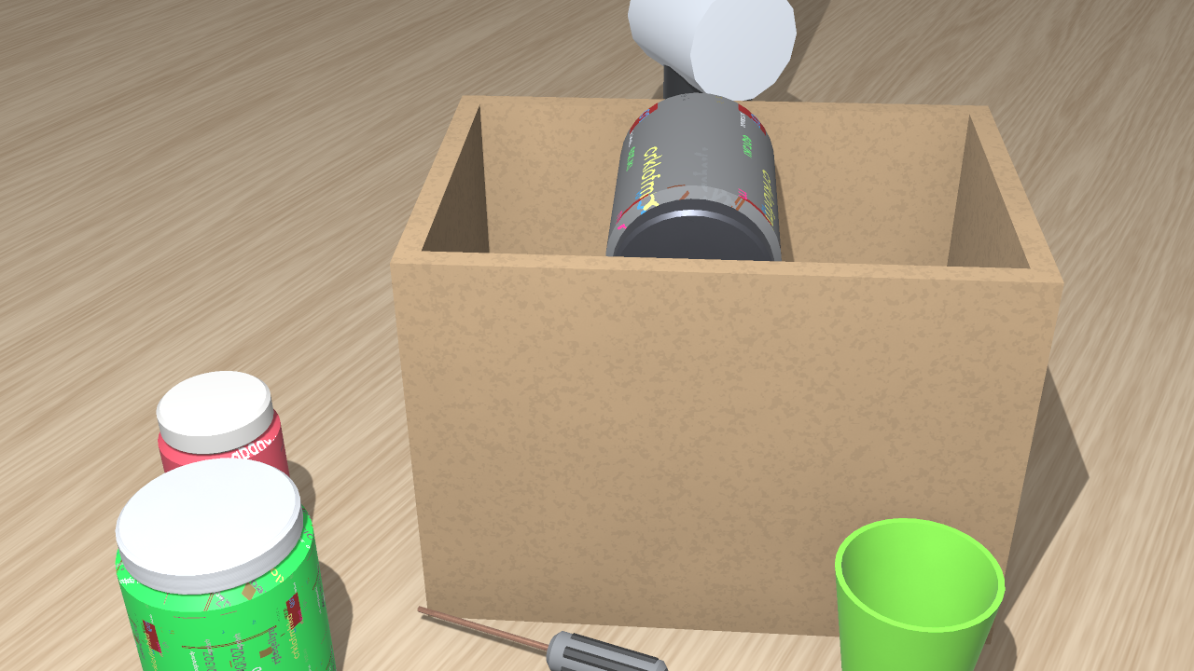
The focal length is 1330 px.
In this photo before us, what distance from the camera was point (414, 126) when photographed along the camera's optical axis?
4.217 ft

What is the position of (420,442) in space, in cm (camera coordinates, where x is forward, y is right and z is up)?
(65.9, -8.8, -5.3)

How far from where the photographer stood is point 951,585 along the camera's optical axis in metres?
0.654

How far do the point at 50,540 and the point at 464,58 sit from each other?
0.802m

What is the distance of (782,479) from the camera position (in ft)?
2.144

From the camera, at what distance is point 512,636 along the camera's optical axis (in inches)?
27.26

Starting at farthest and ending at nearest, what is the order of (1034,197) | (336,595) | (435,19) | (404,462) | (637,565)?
(435,19) → (1034,197) → (404,462) → (336,595) → (637,565)

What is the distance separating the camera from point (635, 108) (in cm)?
75.6

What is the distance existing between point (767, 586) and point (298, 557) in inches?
9.53

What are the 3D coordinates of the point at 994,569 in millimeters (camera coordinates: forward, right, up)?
(622, 186, -110)

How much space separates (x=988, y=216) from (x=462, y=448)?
29.4 centimetres

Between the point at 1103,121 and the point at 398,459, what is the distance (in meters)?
0.802

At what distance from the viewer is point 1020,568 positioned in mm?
750

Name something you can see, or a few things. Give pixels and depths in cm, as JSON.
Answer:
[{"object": "jar", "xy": [223, 571], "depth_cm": 57.8}]

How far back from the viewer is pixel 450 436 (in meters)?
0.656

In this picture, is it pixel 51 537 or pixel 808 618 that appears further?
pixel 51 537

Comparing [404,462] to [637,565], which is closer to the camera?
[637,565]

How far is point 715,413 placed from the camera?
0.635 meters
